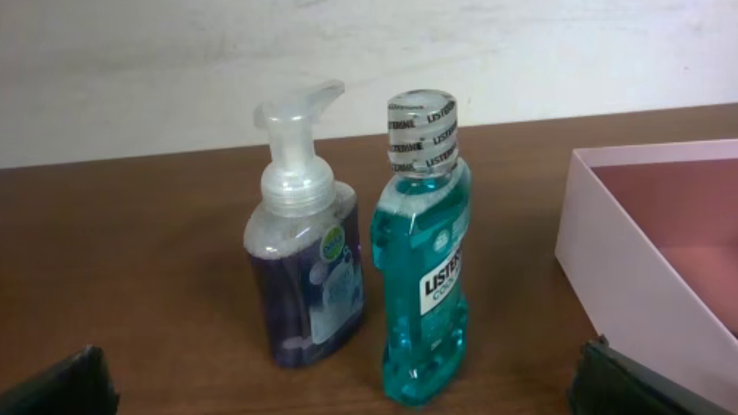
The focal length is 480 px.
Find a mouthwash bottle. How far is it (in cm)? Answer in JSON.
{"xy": [423, 254], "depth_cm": 21.7}
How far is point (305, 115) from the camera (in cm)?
23.9
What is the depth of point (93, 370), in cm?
8.9
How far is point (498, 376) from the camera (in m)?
0.287
